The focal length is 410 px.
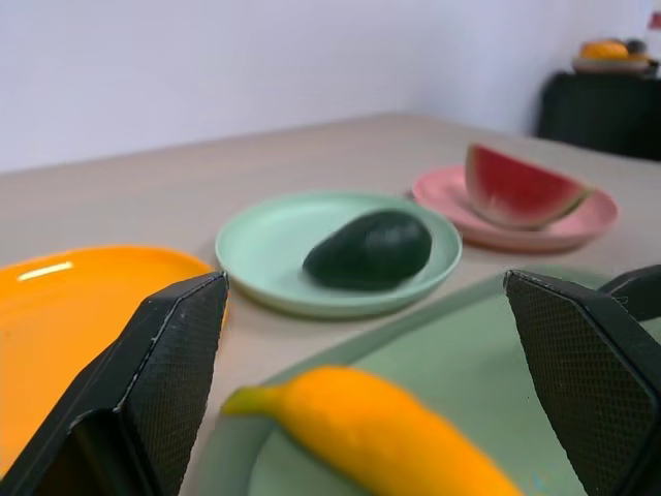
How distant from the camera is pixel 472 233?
358 millimetres

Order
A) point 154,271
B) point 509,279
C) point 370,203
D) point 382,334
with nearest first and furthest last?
point 509,279
point 382,334
point 154,271
point 370,203

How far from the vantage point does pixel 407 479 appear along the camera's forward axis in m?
0.137

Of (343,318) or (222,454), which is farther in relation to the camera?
(343,318)

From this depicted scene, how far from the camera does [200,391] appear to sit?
81 millimetres

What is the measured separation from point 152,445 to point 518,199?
0.366 metres

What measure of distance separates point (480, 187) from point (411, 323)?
0.195m

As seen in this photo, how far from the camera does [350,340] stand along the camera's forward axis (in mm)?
247

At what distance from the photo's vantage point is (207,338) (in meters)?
0.087

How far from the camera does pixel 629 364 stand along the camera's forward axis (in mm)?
61

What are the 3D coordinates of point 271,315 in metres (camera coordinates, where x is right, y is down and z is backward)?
(-0.039, 0.044, -0.272)

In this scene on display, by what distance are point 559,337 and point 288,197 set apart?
354 mm

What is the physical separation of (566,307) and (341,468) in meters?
0.117

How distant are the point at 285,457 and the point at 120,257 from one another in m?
0.229

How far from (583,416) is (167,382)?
0.235 feet

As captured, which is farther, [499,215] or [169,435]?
[499,215]

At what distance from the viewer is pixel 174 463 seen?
6.8cm

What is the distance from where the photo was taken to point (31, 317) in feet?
0.889

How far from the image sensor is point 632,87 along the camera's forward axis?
99.1cm

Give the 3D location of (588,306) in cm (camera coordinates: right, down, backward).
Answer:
(4.7, 1.0, -7.3)

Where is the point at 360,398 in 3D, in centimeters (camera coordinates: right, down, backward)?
(1.2, 5.9, -16.1)

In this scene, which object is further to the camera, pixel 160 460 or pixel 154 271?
pixel 154 271

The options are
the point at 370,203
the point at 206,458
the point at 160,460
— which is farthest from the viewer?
the point at 370,203
